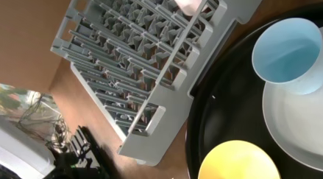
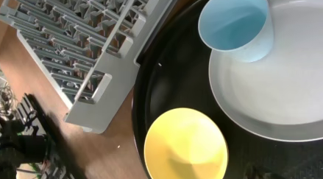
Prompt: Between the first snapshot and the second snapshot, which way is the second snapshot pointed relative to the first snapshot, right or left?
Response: Right

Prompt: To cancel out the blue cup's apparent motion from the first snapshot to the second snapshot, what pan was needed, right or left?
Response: Left

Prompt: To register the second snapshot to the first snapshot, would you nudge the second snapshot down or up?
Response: Down

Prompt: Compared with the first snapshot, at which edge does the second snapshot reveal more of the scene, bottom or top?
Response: Bottom

